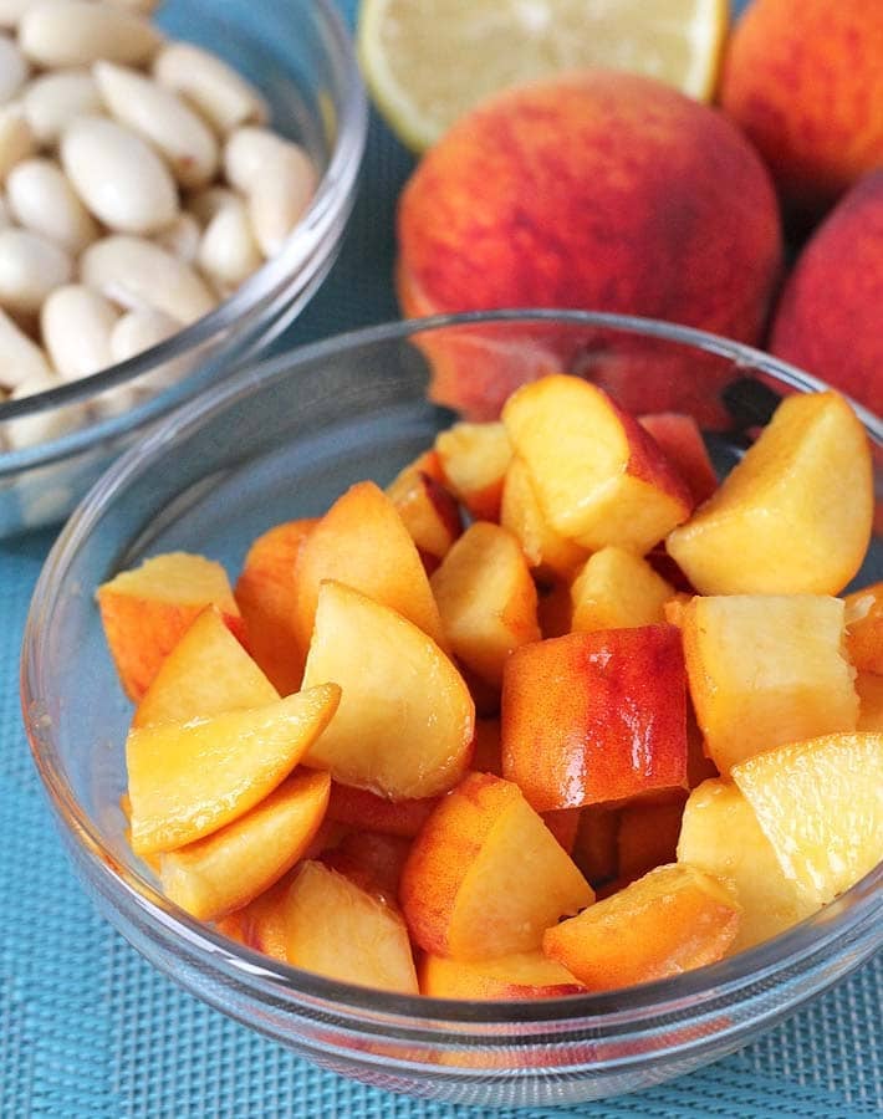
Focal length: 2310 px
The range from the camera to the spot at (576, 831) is 0.32 m.
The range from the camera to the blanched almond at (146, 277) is 0.40 m.
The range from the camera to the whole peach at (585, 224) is 0.40 m.
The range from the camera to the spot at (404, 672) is 0.31 m.
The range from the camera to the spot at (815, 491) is 0.33 m.
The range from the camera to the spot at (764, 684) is 0.31 m.
